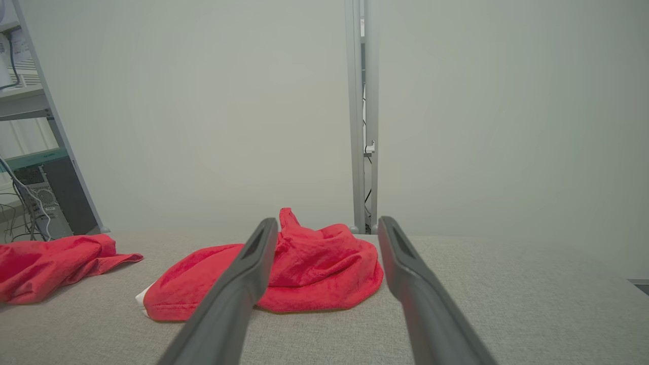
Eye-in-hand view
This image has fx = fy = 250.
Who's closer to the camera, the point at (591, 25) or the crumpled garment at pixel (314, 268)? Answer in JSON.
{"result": "crumpled garment at pixel (314, 268)"}
